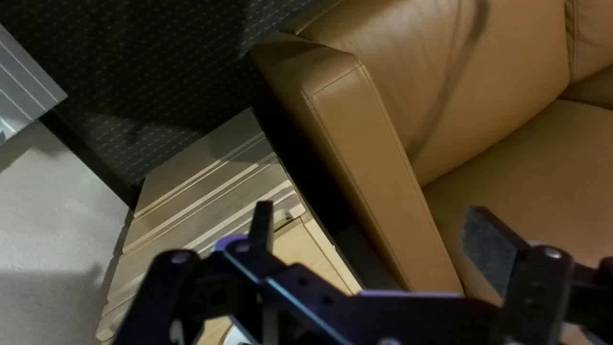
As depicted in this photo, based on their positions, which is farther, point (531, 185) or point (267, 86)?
point (267, 86)

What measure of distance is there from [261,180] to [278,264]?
1.882ft

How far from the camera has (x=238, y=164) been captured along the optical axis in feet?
2.607

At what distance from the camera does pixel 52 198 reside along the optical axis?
2.674 feet

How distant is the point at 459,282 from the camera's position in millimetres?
689

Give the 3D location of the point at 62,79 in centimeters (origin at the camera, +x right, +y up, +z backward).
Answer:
(-69.4, 26.7, -99.4)

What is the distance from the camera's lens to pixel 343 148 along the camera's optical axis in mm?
525

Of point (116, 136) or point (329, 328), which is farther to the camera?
point (116, 136)

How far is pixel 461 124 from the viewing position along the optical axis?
0.899 meters

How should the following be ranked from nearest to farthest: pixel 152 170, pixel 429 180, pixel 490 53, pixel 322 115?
pixel 322 115 < pixel 490 53 < pixel 429 180 < pixel 152 170

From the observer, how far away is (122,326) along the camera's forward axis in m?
0.079

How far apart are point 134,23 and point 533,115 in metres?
1.142

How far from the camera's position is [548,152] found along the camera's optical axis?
915 millimetres

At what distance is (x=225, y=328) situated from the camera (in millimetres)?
582

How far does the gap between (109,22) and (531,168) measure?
118.9 centimetres

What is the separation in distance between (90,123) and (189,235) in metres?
0.653

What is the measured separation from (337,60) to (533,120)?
0.805 meters

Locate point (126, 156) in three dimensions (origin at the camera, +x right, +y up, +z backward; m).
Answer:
(-0.581, 0.055, -1.123)

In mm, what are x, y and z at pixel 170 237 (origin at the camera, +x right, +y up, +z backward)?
(-267, -124, -681)

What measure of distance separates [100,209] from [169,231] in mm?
391

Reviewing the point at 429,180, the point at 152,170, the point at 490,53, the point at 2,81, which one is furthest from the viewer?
the point at 152,170

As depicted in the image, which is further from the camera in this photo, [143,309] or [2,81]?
[2,81]

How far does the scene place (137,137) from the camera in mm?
1110
